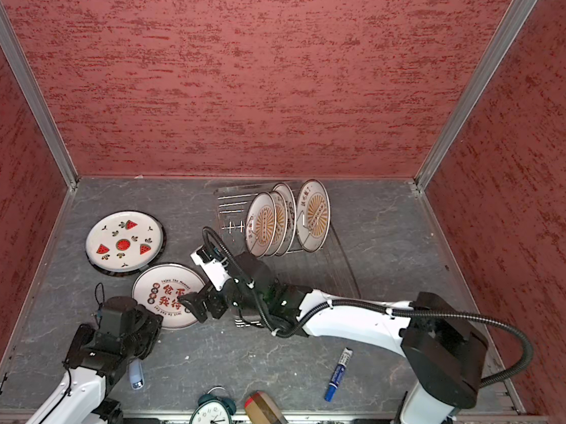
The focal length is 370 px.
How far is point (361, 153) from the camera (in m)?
1.205
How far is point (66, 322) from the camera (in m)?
0.919
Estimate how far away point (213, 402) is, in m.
0.754
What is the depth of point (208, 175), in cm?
128.7
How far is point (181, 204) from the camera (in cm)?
117.7
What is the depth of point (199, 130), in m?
1.133
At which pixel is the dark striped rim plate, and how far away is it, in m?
(123, 242), 1.039 m
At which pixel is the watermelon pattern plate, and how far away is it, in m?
(123, 241), 1.042 m
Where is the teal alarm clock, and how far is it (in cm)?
(210, 420), 73.6 cm
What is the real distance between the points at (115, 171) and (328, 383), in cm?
92.9
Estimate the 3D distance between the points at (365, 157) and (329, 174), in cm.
13.1
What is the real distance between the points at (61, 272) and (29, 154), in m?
0.344
